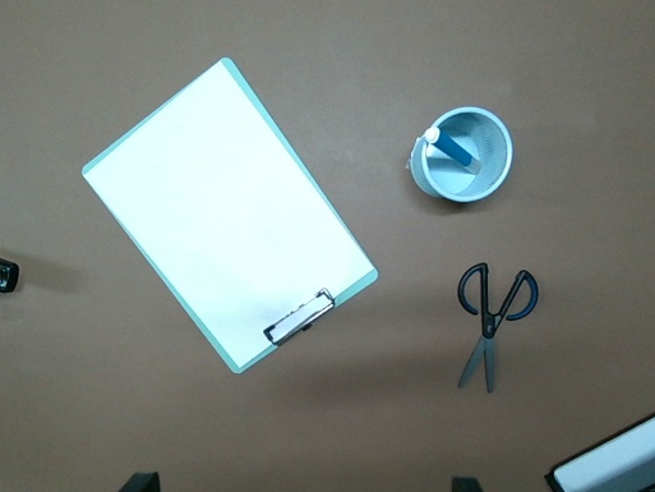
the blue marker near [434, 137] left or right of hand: Right.
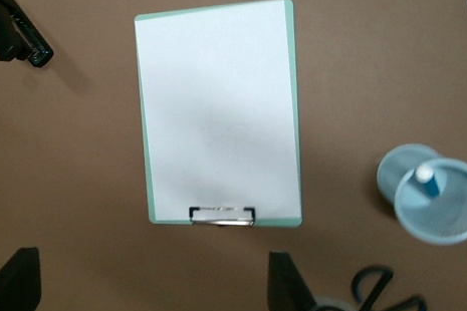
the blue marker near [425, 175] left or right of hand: Right.
